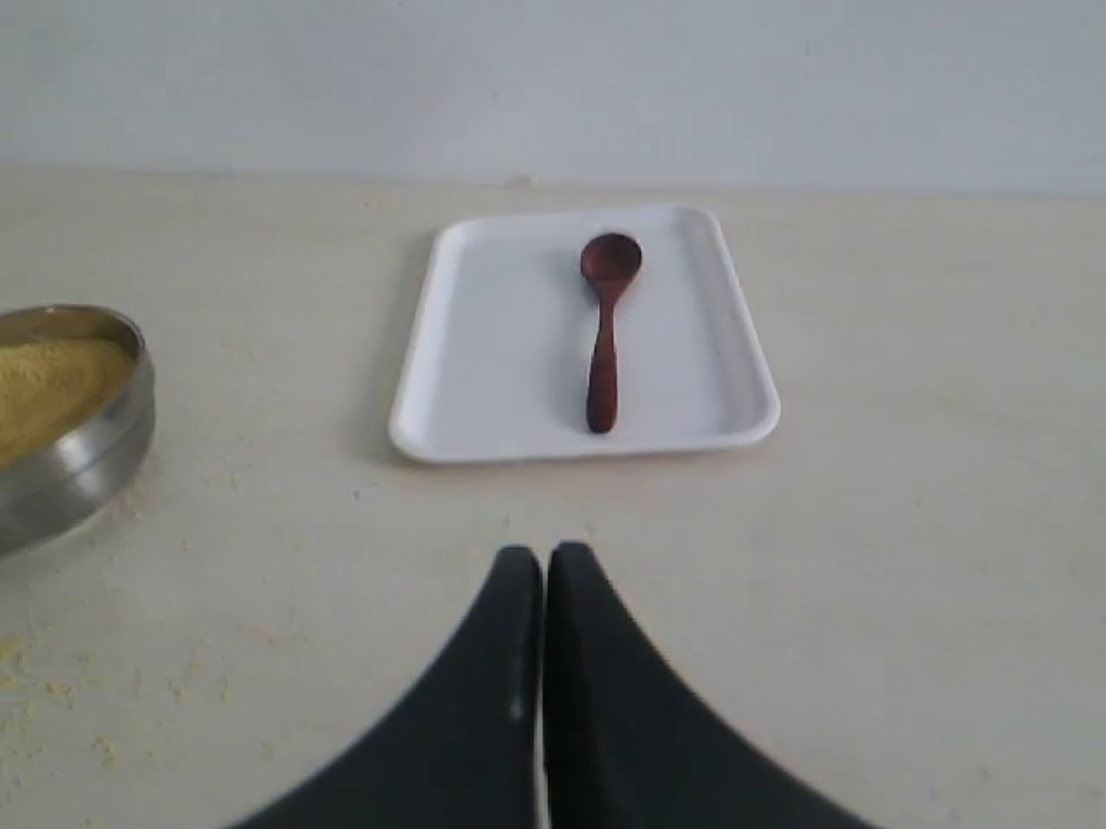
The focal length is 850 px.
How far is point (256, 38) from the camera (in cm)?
65.6
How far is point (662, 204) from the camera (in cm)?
61.2
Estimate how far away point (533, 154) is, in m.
0.662
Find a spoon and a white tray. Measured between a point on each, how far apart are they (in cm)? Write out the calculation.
Spoon: pixel (612, 254), depth ≈ 54.8 cm
White tray: pixel (493, 384), depth ≈ 47.2 cm
Offset in the image plane ≈ 11.0 cm
Depth offset = 54.8 - 47.2 = 7.6 cm
Total distance = sqrt(offset in the image plane^2 + depth offset^2) = sqrt(11.0^2 + 7.6^2) = 13.4 cm
